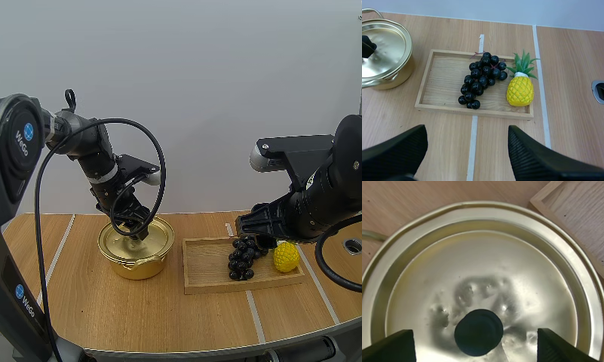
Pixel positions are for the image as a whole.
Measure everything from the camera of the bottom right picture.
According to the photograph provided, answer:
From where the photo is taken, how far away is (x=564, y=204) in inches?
8.30

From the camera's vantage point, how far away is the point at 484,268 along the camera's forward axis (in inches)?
5.73

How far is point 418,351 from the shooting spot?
5.67 inches

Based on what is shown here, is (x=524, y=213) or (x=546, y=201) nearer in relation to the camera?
(x=524, y=213)

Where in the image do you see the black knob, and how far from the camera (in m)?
[478,332], 0.115 m

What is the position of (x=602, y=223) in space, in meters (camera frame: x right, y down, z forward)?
(0.118, -0.047, 0.206)

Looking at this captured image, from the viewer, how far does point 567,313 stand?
0.140 metres

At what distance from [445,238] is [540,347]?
0.093 m

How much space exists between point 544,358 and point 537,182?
186 mm

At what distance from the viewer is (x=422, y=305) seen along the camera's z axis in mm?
147

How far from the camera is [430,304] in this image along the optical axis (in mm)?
146

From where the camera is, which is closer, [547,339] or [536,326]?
[547,339]

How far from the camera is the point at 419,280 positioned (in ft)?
0.491

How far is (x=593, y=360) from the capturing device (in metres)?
0.071

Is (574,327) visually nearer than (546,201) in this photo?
Yes

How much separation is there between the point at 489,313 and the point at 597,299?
0.073 m

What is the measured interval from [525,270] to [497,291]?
0.079ft

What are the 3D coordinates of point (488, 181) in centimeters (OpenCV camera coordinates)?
(0.6, -9.3, 22.9)
